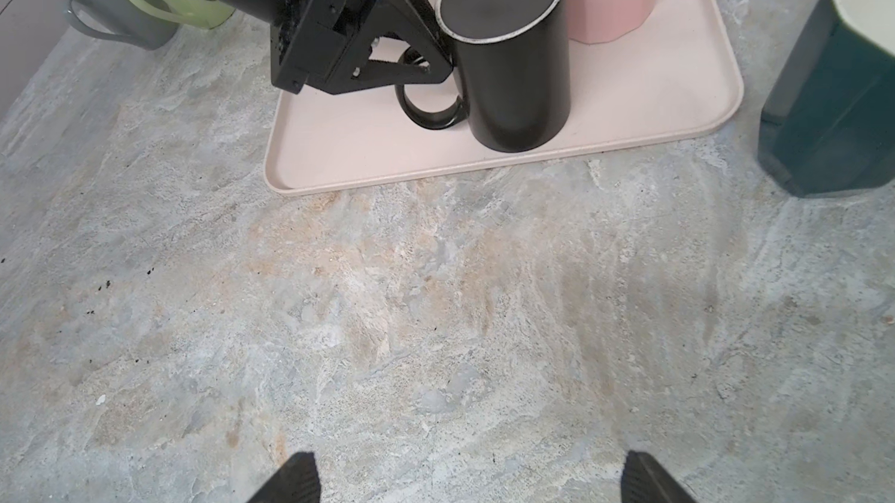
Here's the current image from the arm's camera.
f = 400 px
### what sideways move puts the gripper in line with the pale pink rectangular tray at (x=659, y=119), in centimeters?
right: 13.7

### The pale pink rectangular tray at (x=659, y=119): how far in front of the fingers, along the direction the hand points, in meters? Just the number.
0.240

